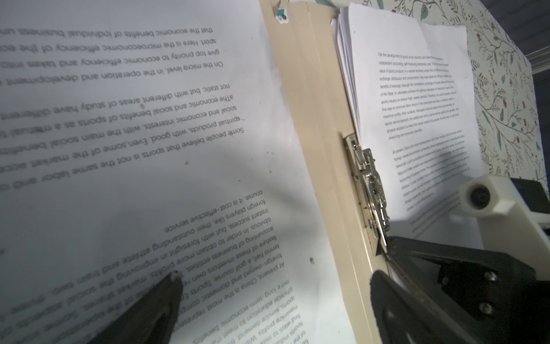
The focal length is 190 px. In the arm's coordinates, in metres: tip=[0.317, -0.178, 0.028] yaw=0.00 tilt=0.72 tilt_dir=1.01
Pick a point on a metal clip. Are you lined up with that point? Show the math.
Metal clip: pixel (370, 191)
Where the gripper would land if lowered vertically: (257, 269)
Gap right in the picture ≈ 0.097 m
Gap up in the picture ≈ 0.044 m
Picture right, in the arm's axes = (cos(yaw), sin(yaw)) = (cos(0.00), sin(0.00)) = (1.000, 0.000)
Picture up, in the arm's axes = (-sin(yaw), cos(yaw)) = (0.000, 1.000)
Move = gap right · picture right + gap up · picture up = 0.097 · (1.000, 0.000) + 0.044 · (0.000, 1.000) = (0.097, 0.044) m
Goal = tip + move = (0.317, -0.178) + (0.097, 0.044) = (0.414, -0.134) m
Distance to move = √(0.097² + 0.044²) = 0.107 m
Lined up (within 0.02 m)? 0.107 ≥ 0.02, so no
